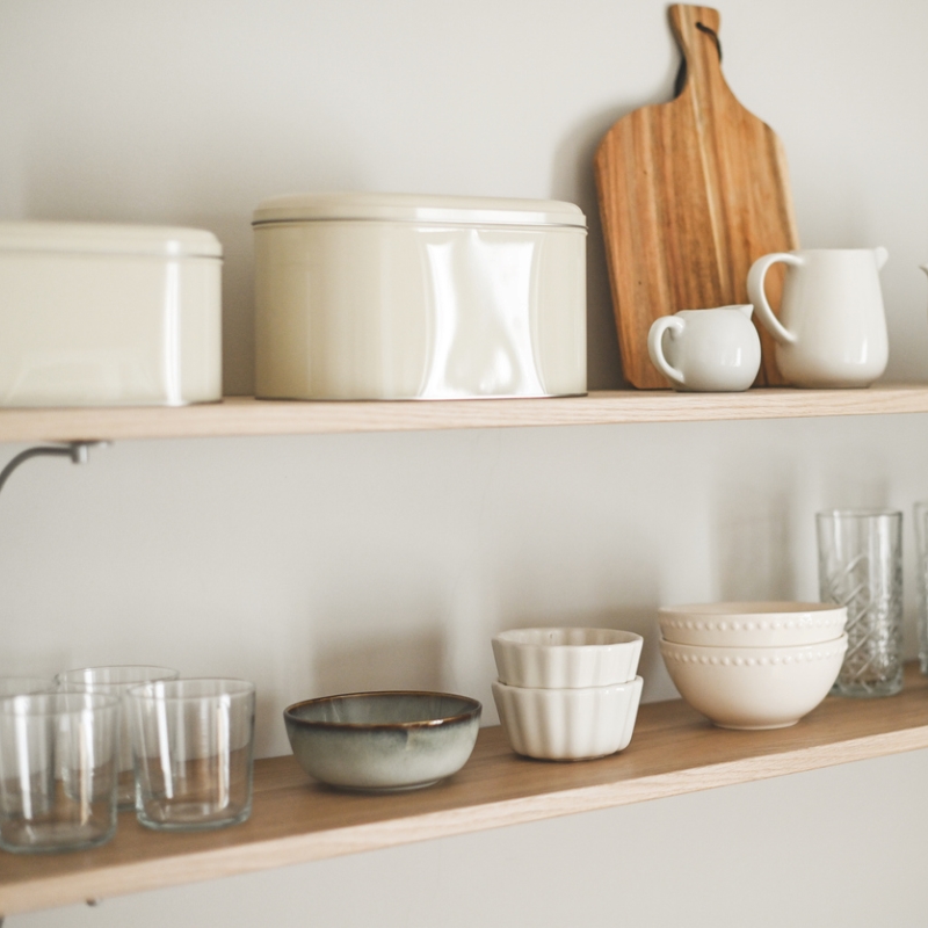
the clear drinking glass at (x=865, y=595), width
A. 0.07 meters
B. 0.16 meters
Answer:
A.
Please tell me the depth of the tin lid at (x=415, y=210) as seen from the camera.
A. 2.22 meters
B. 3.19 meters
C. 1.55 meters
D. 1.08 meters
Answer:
C.
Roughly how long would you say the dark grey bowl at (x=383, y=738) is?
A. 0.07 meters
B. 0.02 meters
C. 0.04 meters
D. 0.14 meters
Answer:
D.
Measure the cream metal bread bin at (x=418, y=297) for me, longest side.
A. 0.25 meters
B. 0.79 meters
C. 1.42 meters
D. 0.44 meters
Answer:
A.
